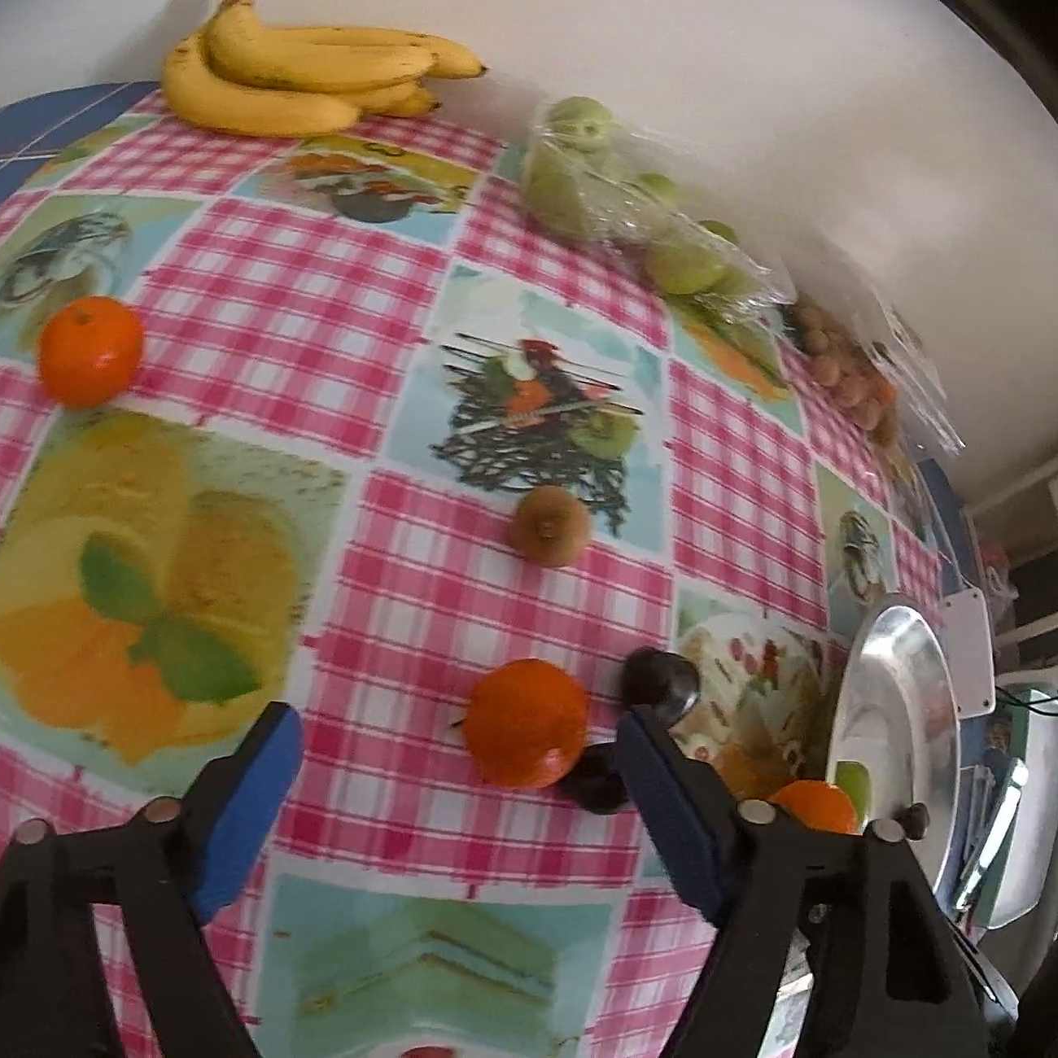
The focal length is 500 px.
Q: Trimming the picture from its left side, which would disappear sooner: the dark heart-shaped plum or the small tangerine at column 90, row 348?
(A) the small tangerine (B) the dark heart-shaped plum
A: A
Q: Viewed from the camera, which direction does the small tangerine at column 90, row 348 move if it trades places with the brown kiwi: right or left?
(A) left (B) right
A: B
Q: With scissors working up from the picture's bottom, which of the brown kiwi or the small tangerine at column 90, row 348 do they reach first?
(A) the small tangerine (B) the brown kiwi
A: B
